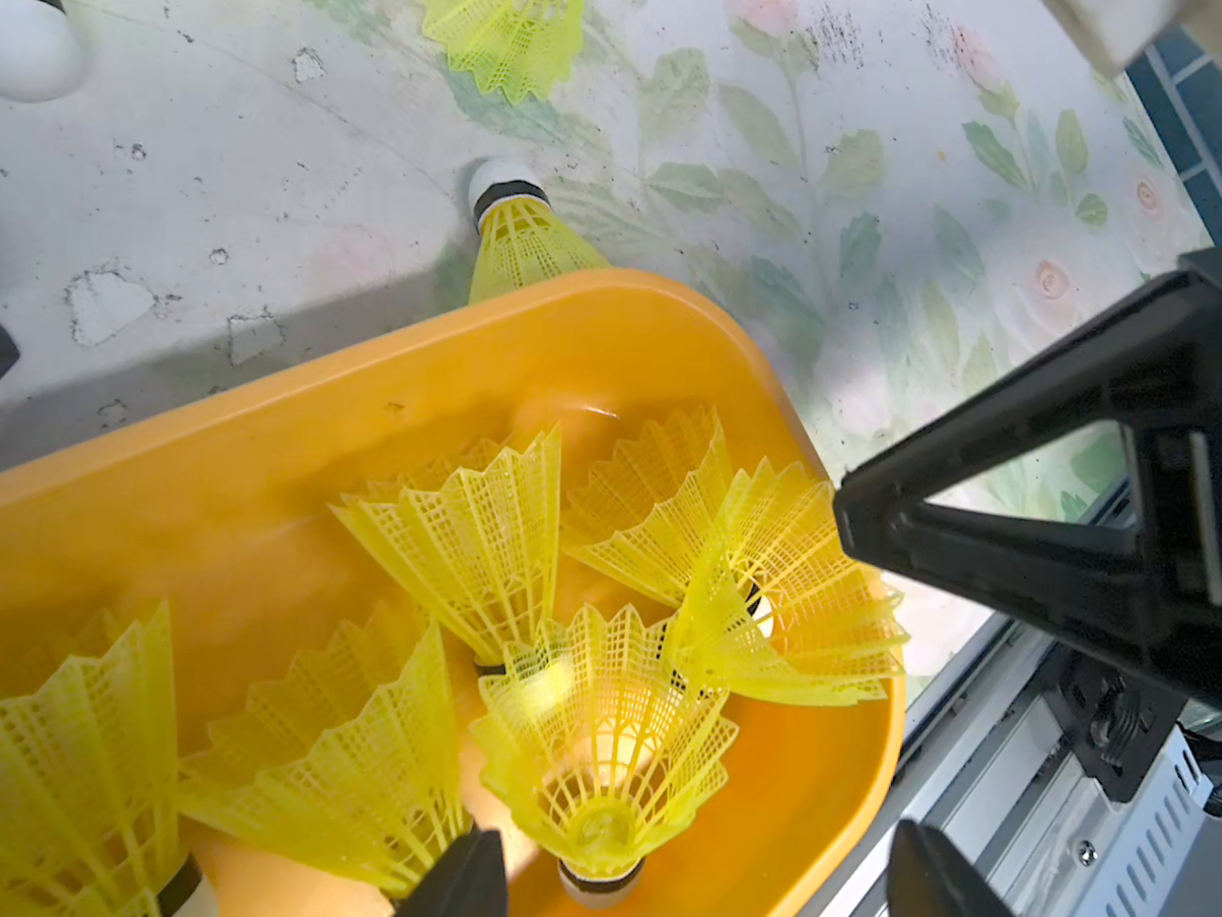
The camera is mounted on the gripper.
Does the shuttlecock at pixel [606, 745] surpass 5 inches in width?
A) Yes B) No
=> B
